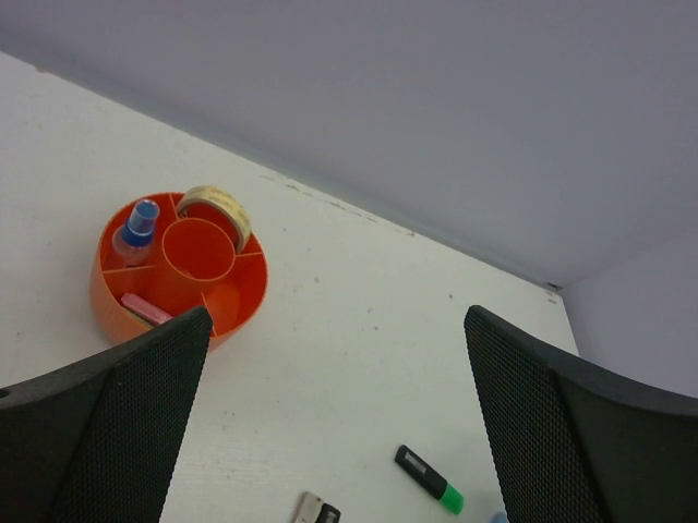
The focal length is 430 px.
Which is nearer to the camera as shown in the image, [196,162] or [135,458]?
[135,458]

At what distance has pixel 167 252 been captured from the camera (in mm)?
378

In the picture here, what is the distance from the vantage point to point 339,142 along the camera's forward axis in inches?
24.49

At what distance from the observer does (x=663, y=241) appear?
0.850 m

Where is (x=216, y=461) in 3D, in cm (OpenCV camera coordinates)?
(-13.3, 18.8, 40.4)

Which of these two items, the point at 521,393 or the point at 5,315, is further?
the point at 5,315

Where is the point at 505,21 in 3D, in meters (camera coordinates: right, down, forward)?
(0.170, -0.276, 0.477)

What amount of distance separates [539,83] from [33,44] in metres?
0.616

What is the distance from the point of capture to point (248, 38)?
489 mm

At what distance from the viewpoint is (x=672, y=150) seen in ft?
2.126

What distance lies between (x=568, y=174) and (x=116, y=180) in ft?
2.149

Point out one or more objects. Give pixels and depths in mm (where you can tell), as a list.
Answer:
- tan tape ring (218, 204)
- blue-capped tube (137, 227): 317 mm

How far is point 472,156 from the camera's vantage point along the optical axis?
650 millimetres

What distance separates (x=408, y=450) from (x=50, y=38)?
645 millimetres

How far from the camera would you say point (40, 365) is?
1.185ft

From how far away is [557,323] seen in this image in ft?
2.949

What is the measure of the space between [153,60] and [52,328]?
334 mm

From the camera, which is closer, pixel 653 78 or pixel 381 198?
pixel 653 78
